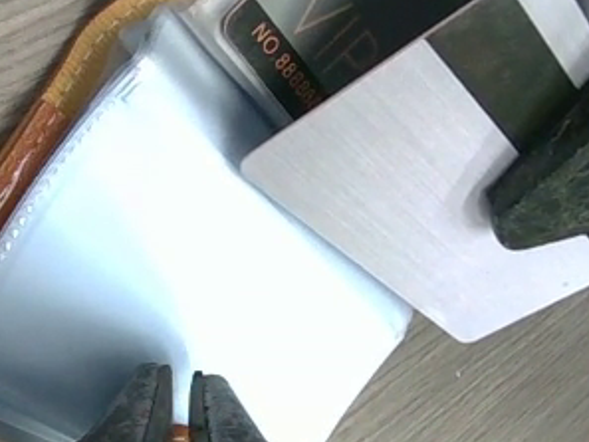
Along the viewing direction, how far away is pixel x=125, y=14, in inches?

About 5.1 in.

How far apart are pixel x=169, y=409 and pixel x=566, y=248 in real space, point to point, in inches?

About 3.2 in.

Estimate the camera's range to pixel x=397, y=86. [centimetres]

About 13.5 cm.

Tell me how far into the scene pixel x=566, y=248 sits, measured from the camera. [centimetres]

About 16.7 cm.

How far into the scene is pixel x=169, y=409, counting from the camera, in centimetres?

About 13.6 cm.

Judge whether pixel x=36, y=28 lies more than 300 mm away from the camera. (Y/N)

N.

